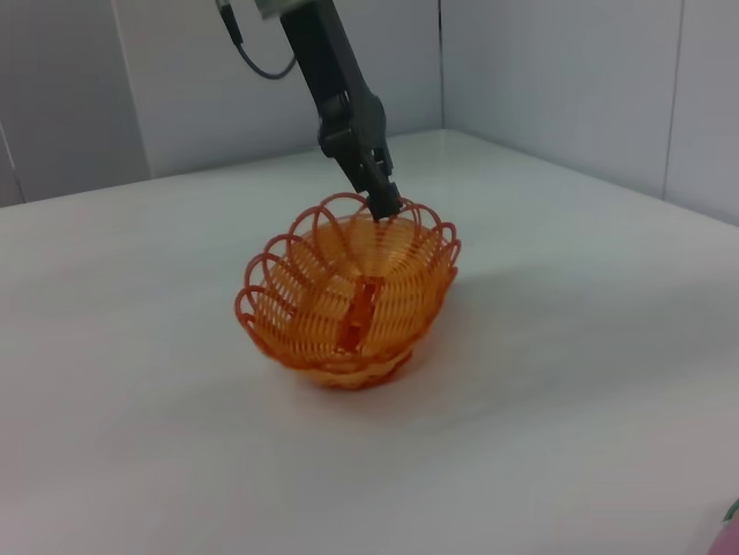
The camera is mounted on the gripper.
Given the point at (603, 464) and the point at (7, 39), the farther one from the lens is the point at (7, 39).
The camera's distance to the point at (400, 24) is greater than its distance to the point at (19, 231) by 22.9 cm.
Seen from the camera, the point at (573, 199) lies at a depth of 66.8 cm.
